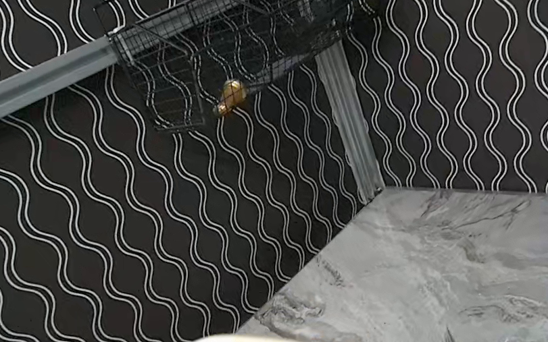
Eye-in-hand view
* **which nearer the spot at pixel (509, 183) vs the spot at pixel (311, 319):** spot at pixel (311, 319)
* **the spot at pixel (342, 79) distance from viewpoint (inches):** 32.8
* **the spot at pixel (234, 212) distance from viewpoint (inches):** 28.4
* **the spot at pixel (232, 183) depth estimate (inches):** 28.3
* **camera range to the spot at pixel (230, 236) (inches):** 28.2
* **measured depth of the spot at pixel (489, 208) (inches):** 25.9
